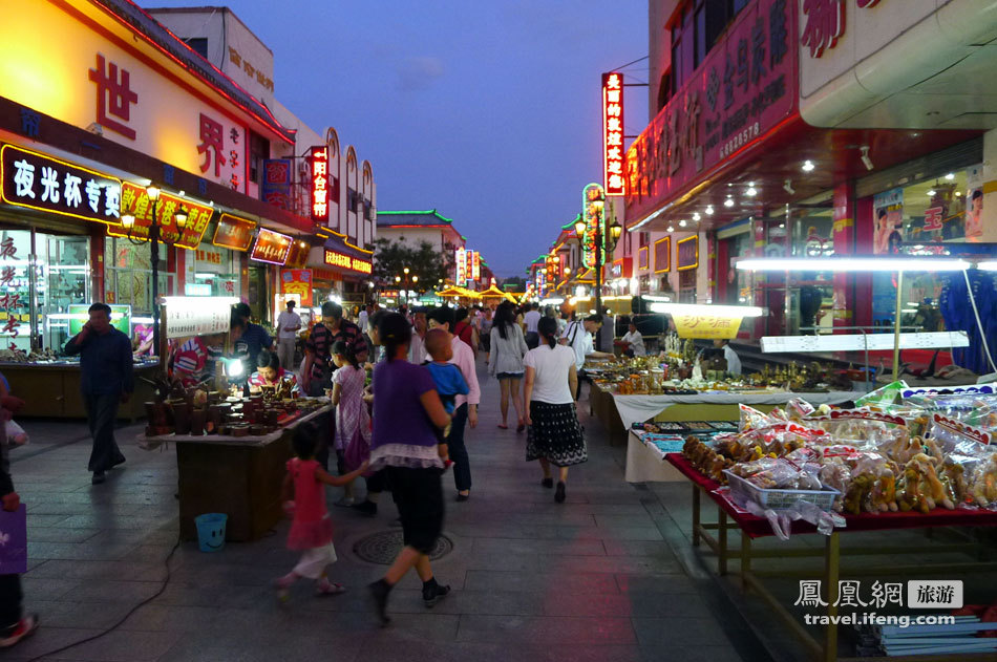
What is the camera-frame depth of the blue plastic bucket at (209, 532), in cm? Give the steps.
Opposite edges: (210, 513), (210, 552)
Physical span across the line of sight ≈ 31.6 cm
Span in pixels = 552 - 513 = 39 px
Focal length ≈ 630 px
Depth = focal length × physical span / span in pixels = 630 × 31.6 / 39 = 510.5 cm
